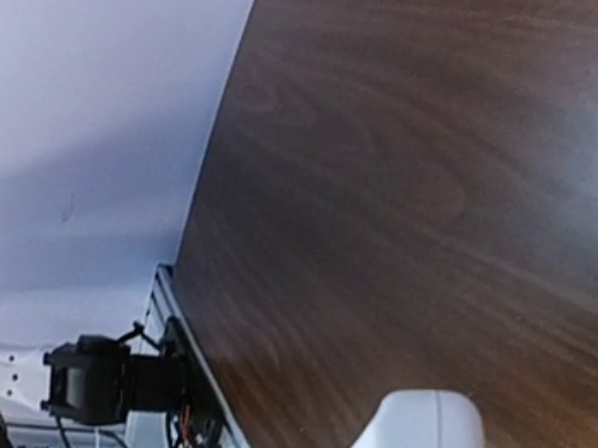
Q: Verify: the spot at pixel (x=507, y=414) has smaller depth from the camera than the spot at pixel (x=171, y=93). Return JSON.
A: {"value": true}
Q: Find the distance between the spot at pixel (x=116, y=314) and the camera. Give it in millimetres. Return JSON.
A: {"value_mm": 773}
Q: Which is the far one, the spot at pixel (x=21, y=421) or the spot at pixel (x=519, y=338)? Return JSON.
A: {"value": "spot at pixel (x=21, y=421)"}
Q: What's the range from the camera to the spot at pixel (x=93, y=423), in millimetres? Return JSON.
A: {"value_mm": 530}
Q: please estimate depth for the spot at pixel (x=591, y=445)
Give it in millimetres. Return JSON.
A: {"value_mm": 207}
